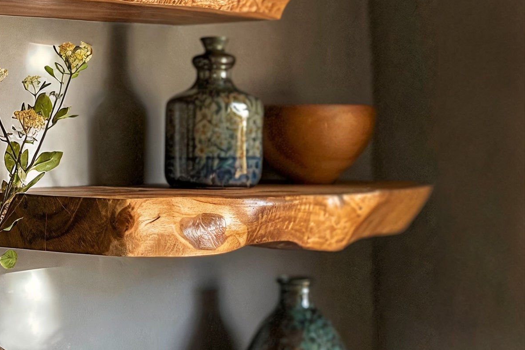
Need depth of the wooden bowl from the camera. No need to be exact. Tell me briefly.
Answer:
The depth is 2.0 m.
